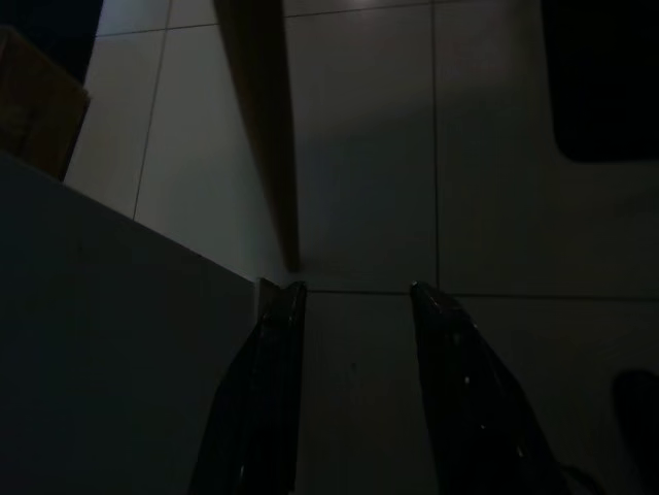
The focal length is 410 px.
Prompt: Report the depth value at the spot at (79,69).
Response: 93.7 centimeters

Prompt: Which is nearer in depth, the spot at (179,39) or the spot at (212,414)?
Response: the spot at (212,414)

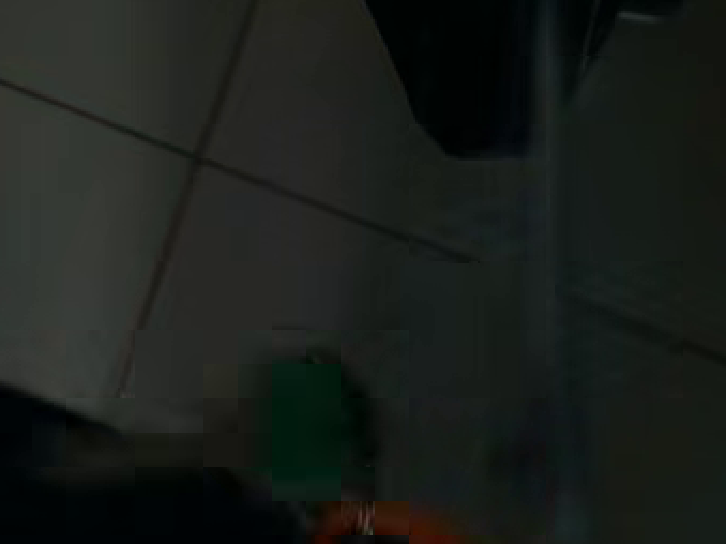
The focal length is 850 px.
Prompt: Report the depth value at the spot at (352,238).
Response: 69.5 centimeters

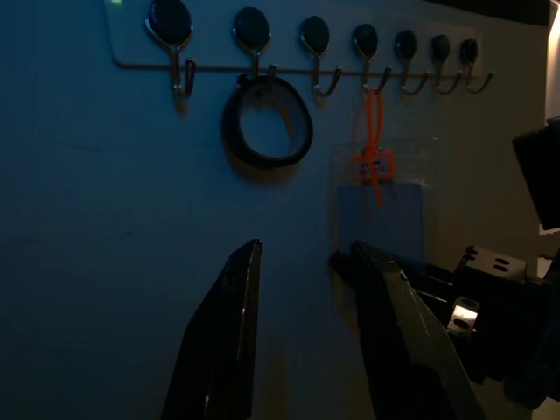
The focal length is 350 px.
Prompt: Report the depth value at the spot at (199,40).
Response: 16.4 centimeters

